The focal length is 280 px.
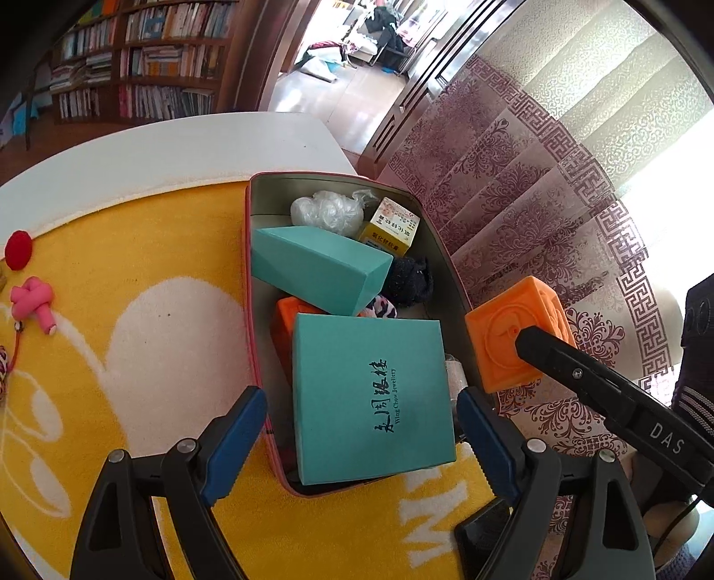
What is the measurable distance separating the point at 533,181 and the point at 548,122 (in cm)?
10.4

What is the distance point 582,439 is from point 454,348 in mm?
214

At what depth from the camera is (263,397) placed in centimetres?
10.6

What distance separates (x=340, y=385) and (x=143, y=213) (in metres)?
0.26

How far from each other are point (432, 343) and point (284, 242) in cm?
10.7

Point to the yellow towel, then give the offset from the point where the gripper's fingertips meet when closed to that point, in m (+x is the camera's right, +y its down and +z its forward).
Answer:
(134, 335), offset (-0.178, -0.018, 0.030)

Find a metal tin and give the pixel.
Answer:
(257, 277)

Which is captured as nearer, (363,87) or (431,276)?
(431,276)

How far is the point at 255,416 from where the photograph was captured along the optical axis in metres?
0.10

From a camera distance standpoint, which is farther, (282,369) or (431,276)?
(431,276)

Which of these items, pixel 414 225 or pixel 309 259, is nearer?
pixel 309 259

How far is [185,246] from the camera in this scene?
8.16 inches

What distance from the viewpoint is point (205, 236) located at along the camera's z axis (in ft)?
0.72

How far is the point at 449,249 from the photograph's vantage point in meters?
0.47

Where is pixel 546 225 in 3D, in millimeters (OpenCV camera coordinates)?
(222, -107, 263)

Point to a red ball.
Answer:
(19, 250)

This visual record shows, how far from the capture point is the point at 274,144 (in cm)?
31.6

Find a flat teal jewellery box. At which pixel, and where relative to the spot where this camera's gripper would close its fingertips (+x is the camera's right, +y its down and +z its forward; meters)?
(373, 397), offset (0.006, 0.007, 0.001)

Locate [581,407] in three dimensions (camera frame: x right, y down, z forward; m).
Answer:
(0.259, 0.110, 0.232)

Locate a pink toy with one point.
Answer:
[38, 301]

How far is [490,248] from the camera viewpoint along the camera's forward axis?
329 millimetres

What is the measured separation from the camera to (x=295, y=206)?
23.1cm
